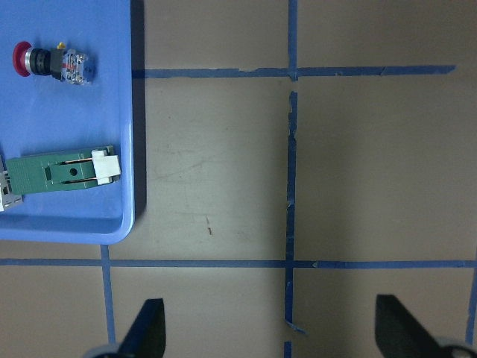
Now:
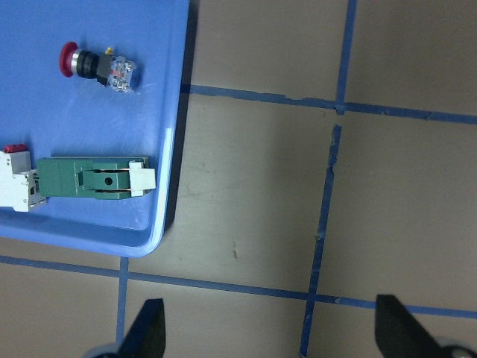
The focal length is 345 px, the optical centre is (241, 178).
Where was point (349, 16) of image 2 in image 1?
out of view
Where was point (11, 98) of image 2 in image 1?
out of view
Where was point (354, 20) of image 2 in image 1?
out of view
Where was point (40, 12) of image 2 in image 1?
out of view
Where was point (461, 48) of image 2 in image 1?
out of view
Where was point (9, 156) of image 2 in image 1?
out of view
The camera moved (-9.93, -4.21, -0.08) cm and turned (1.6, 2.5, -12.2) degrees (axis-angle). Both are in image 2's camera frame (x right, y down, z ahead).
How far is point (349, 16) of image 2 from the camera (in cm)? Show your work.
In image 1: out of view, so can't triangulate
Depth: about 38.1 cm
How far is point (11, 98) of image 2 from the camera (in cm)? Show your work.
In image 1: out of view, so can't triangulate
Depth: about 39.1 cm
